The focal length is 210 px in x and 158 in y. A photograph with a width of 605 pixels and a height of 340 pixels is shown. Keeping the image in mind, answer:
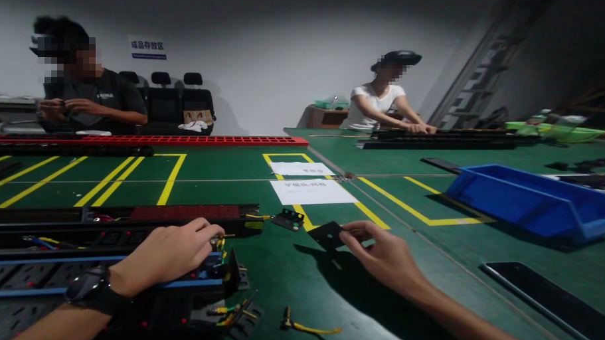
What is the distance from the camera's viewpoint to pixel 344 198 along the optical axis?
25.06 inches

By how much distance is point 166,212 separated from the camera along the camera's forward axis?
1.153 ft

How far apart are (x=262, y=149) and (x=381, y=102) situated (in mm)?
1231

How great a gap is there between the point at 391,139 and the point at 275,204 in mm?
925

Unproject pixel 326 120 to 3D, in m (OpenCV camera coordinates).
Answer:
(0.290, -0.868, 2.983)

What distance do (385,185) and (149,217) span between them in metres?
0.697

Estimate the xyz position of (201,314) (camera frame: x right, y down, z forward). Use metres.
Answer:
(-0.130, 0.259, 0.250)

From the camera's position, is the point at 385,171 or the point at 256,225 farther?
the point at 385,171

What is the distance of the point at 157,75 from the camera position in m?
2.141

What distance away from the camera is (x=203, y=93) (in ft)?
7.685

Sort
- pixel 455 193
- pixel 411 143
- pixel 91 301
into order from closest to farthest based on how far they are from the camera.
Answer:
pixel 91 301
pixel 455 193
pixel 411 143

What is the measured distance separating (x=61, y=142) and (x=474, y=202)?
4.832 ft

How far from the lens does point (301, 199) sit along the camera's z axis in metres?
0.585

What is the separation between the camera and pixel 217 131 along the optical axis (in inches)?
105.76

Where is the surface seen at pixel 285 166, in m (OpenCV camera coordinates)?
(-0.062, -0.015, 0.772)

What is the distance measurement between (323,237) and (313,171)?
0.399 meters

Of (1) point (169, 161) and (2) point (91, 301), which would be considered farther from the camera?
(1) point (169, 161)

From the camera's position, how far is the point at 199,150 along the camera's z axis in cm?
81.0

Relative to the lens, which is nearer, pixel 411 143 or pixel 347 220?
pixel 347 220

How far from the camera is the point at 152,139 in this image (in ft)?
2.640

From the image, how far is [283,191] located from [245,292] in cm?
35.2

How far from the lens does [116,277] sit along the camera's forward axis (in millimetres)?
186

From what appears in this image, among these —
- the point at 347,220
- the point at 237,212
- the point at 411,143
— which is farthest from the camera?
the point at 411,143
